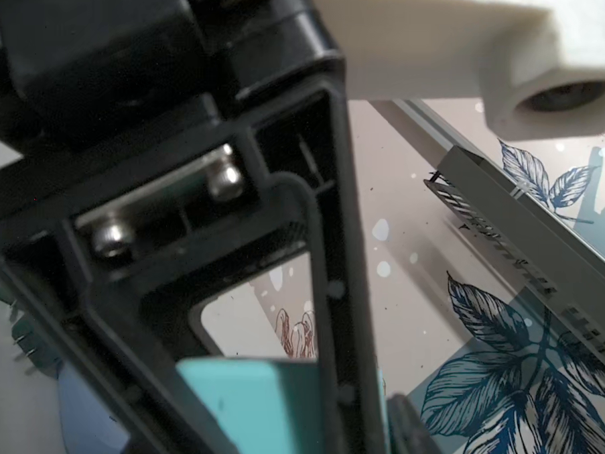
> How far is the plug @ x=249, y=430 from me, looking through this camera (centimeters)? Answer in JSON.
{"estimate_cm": 8.1}
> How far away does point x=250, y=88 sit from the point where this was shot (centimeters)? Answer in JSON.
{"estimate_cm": 6.9}
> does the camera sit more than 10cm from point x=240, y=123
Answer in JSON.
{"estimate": false}
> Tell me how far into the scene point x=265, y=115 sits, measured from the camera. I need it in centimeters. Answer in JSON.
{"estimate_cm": 6.9}
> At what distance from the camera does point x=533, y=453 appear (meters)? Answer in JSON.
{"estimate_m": 0.616}
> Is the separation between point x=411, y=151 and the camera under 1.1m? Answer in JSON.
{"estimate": true}
